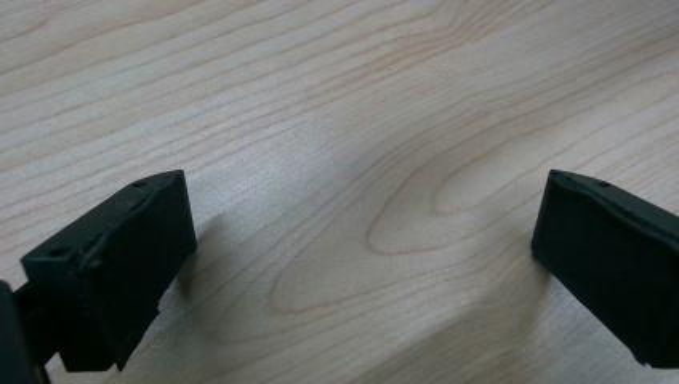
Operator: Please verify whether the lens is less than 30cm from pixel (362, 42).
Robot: Yes
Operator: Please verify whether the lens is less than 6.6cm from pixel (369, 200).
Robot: No
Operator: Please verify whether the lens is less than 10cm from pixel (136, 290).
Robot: Yes
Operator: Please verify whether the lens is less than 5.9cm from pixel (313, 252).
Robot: No
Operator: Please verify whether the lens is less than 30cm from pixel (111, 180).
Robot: Yes
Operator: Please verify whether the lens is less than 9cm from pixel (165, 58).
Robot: No
